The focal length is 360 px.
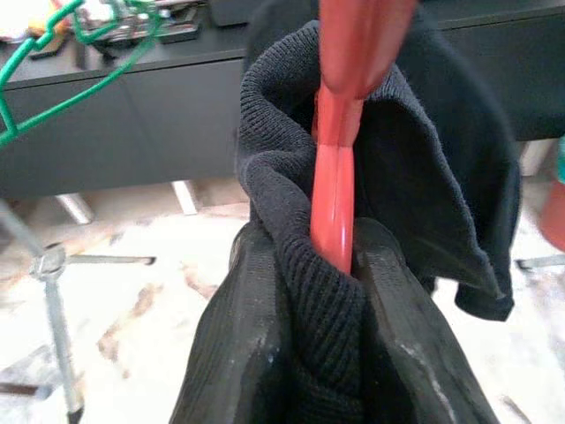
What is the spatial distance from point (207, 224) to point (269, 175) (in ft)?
3.372

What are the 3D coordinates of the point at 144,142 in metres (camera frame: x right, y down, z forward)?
(-0.345, -0.169, 0.866)

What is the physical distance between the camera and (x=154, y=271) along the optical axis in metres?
0.981

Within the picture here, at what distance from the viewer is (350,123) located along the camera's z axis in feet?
0.223

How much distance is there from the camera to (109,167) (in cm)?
91.8

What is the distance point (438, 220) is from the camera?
0.100 metres

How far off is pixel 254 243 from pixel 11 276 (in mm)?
1274

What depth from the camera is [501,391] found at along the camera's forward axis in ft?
2.212

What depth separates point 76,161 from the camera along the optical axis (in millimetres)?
904

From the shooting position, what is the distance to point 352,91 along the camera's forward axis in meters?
0.063

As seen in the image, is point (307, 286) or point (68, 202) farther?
point (68, 202)

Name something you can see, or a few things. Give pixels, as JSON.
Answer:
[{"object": "black knit garment", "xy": [423, 177]}, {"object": "red hanger", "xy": [340, 132]}]

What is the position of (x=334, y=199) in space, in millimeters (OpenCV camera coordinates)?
(9, -2, 68)

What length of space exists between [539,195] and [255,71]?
45.80 inches

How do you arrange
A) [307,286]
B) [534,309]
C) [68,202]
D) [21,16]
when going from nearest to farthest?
[307,286]
[534,309]
[21,16]
[68,202]

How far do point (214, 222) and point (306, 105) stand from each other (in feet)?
3.334

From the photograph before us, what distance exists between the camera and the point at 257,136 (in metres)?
0.096
